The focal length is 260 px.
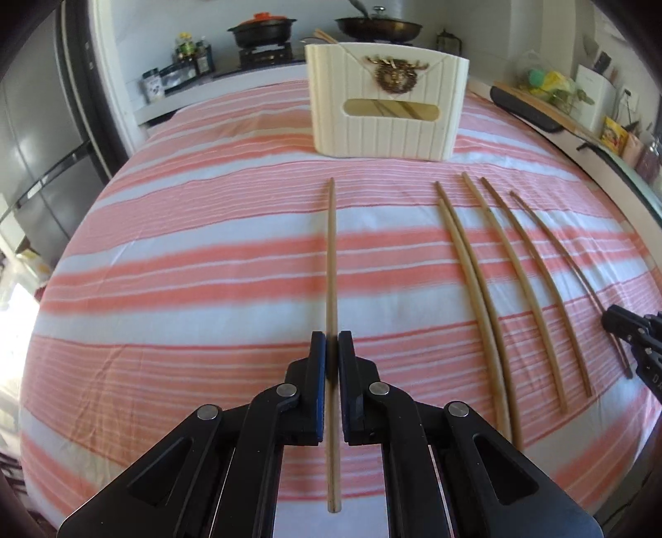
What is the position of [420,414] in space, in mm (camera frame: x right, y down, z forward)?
(29, 45, 69)

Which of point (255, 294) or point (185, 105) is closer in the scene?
point (255, 294)

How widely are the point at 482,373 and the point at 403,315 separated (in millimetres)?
57

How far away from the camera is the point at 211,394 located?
0.113 m

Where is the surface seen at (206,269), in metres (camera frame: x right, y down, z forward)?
(-0.085, -0.003, 0.165)

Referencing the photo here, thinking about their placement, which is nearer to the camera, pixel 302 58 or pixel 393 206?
pixel 393 206

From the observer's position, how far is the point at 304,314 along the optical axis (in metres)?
0.142

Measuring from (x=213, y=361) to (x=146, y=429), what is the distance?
0.062 m

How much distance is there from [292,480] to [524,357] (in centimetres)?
14.4

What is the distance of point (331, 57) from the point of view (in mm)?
165

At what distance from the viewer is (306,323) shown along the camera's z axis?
0.455ft

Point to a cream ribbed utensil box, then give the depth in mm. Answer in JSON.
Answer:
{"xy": [387, 103], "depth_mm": 199}

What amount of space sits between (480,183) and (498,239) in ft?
0.283

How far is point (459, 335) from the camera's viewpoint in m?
0.128

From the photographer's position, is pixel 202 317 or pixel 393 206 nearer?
pixel 202 317

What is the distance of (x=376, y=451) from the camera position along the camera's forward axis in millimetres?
95

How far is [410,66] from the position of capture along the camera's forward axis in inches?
6.41

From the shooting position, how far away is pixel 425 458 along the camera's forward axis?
4.7 cm
